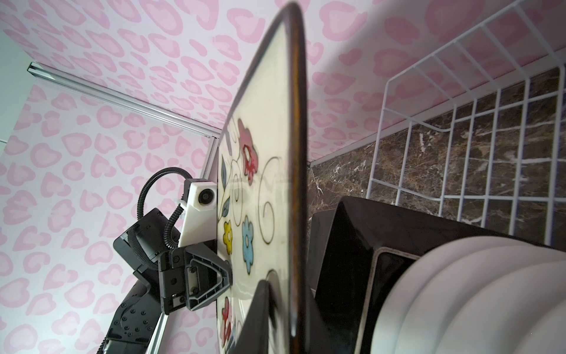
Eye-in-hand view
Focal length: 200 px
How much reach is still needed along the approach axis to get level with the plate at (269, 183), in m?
0.015 meters from the fingertips.
